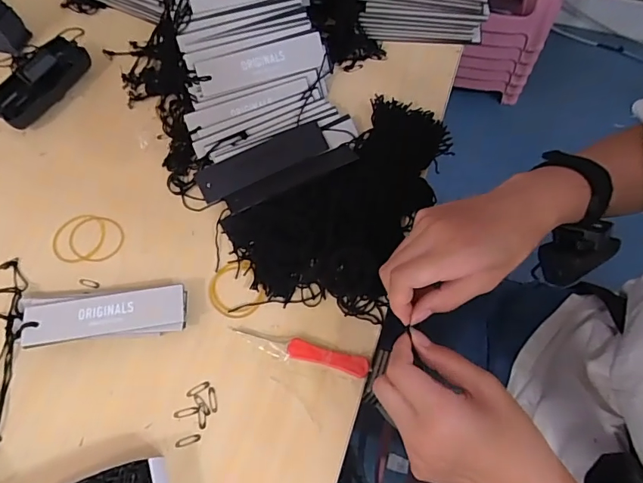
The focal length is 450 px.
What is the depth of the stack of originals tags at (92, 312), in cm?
37.4
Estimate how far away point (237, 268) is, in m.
0.382
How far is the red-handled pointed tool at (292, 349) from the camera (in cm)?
36.3
